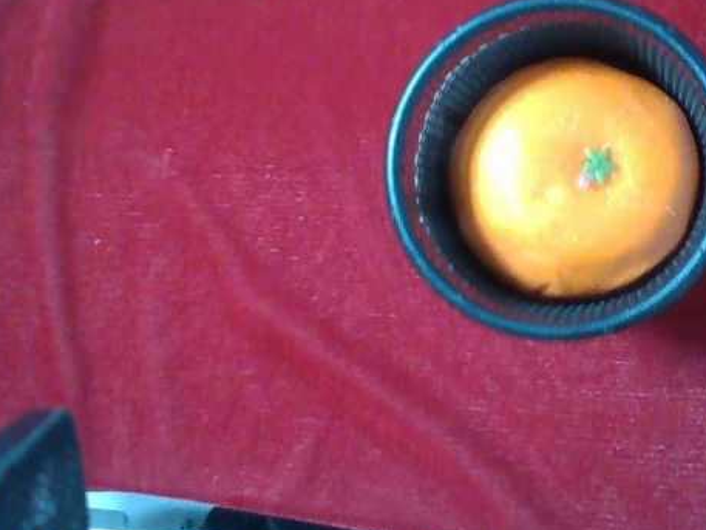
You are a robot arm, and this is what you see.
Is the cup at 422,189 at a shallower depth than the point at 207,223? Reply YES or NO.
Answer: YES.
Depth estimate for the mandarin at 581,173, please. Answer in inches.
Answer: In camera coordinates, the mandarin at 581,173 has a depth of 10.1 inches.
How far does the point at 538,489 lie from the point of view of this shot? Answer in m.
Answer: The point at 538,489 has a depth from the camera of 0.335 meters.
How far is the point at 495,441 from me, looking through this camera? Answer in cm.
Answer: In this image, the depth of the point at 495,441 is roughly 33.9 centimeters.
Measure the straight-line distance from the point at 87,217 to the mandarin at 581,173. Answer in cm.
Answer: The vector from the point at 87,217 to the mandarin at 581,173 has a length of 21.5 centimeters.
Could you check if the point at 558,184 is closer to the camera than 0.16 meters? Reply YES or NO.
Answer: NO.
